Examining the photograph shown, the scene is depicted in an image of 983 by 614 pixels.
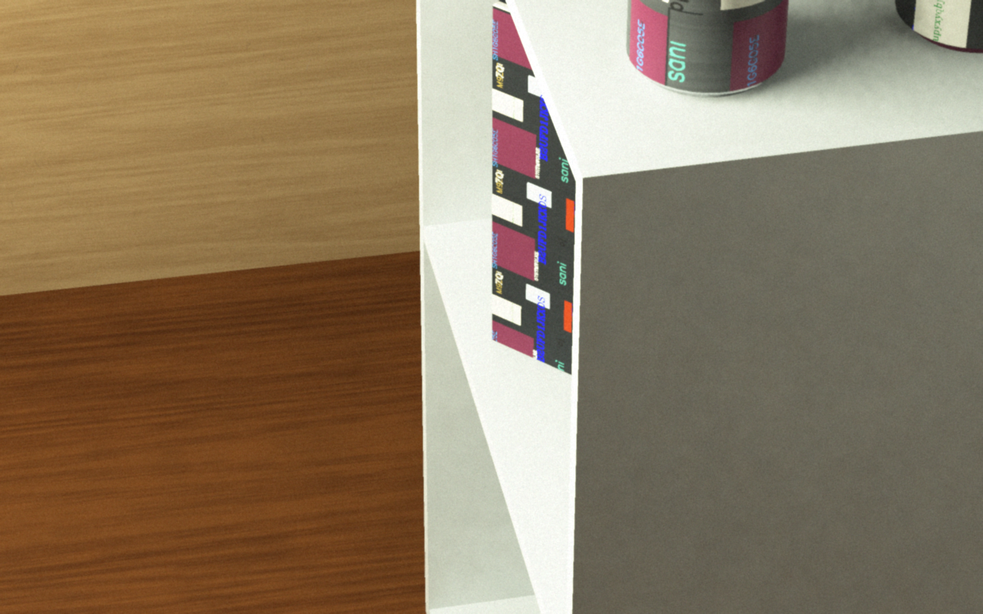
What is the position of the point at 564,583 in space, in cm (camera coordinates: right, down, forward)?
(3.4, 13.0, 146.3)

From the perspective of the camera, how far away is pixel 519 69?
1.49 metres

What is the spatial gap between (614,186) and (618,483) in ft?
0.52

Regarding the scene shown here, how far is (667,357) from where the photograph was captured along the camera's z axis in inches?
51.08

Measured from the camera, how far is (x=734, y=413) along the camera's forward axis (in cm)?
132.4

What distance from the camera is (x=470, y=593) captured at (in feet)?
6.10

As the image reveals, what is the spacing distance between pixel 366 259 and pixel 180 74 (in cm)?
20.3

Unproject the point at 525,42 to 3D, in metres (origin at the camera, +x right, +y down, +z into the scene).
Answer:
(0.014, -0.112, 1.321)

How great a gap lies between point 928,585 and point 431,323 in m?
0.41

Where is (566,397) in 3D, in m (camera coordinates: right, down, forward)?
(0.038, 0.046, 1.571)

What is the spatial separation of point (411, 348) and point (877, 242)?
82.1 centimetres

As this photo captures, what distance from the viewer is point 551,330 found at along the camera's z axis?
1.58 metres

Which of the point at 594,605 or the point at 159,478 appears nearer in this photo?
the point at 594,605

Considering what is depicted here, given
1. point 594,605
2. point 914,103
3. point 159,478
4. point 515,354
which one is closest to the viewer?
point 914,103

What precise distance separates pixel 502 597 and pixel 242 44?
0.42m

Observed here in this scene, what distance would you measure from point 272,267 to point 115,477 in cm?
23.7

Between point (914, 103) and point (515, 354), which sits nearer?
point (914, 103)

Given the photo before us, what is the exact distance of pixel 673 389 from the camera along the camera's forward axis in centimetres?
130.9

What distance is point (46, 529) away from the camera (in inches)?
76.04

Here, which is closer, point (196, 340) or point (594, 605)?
point (594, 605)

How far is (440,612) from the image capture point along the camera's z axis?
1.86m

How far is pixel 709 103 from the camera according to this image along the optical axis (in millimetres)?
1275

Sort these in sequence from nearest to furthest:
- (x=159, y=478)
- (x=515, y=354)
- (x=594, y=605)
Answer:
(x=594, y=605) → (x=515, y=354) → (x=159, y=478)
